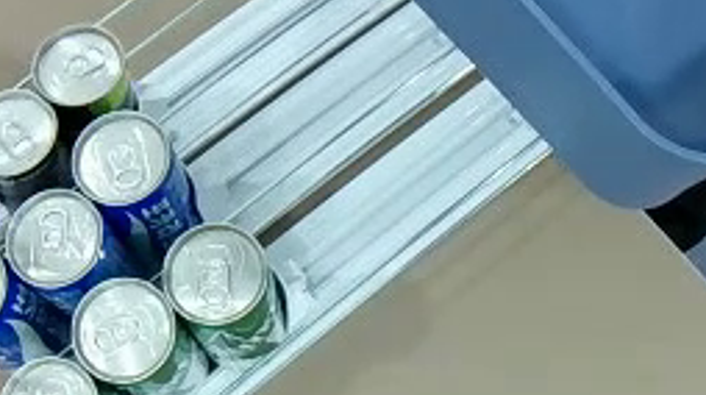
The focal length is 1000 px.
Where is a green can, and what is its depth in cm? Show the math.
Location: (226, 290)
Opposite edges: (182, 315), (271, 270)
Span in the image = √((271 − 182)² + (315 − 270)²) = 100 px
Actual span ≈ 4.9 cm
Distance from the camera = focal length × actual span ÷ span in the image = 1000 × 4.9 ÷ 100 = 49.0 cm
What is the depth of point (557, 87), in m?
0.38
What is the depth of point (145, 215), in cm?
50.1
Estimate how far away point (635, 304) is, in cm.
63.3
